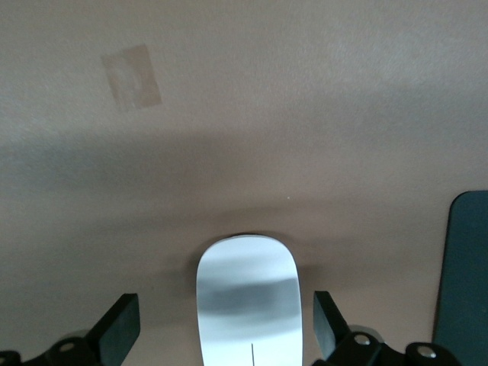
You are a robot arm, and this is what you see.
Prompt: State whether the small white oval mouse at column 248, row 289 appears left or right of the gripper. Answer in a sentence.
Response: Relative to the end effector, the small white oval mouse at column 248, row 289 falls on the right.

Prompt: Estimate the distance between the camera and the small white oval mouse at column 248, row 289. Answer in a sentence.
Response: The camera depth at the small white oval mouse at column 248, row 289 is 16.6 cm.

